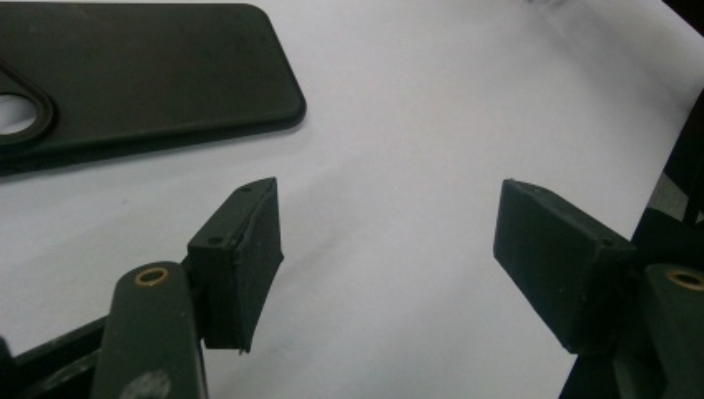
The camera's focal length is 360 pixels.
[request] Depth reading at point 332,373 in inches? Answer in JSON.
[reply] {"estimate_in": 5.5}
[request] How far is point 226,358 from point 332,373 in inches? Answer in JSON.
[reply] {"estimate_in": 1.6}
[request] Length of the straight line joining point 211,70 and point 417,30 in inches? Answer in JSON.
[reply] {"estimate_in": 5.8}
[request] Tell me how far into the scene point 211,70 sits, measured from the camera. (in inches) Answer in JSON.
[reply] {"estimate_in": 6.6}
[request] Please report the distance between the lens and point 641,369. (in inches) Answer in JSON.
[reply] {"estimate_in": 2.5}
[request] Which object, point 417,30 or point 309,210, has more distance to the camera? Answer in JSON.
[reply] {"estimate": "point 417,30"}
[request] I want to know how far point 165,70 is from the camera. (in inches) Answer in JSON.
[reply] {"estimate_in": 6.2}
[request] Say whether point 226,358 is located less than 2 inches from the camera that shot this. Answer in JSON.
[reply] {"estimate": false}
